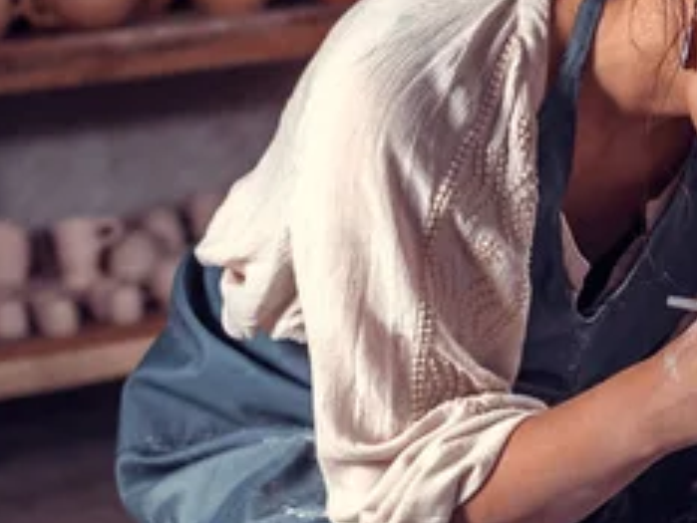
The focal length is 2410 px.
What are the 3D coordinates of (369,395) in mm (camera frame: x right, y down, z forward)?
(15, 96, 1714)

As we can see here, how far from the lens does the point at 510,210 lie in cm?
178

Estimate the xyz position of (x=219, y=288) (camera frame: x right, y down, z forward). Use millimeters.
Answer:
(-107, 23, 2036)

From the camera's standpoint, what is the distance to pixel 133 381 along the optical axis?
2.08 m

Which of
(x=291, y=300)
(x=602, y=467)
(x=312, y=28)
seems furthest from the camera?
(x=312, y=28)

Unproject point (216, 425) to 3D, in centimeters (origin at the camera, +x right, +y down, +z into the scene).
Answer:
(-11, 13, 199)

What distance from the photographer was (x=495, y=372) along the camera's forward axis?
1799mm

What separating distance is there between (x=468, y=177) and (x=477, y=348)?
128mm

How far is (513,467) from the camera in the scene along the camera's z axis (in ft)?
5.43

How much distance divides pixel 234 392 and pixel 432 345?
0.98 ft

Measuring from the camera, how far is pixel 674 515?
6.41ft

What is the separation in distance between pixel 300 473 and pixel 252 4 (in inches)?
91.1

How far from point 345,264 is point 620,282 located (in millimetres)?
291

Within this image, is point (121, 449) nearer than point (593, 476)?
No

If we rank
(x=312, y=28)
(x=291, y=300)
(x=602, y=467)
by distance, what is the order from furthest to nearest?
(x=312, y=28) → (x=291, y=300) → (x=602, y=467)

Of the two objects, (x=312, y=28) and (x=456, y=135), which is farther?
(x=312, y=28)

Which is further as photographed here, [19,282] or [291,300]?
[19,282]

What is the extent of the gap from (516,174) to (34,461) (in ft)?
8.63

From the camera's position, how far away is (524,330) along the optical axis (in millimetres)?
1807

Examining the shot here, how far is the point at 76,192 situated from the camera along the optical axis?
14.9ft

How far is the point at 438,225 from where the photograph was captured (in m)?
1.74

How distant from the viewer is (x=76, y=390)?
465 centimetres

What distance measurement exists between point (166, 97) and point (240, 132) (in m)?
0.17
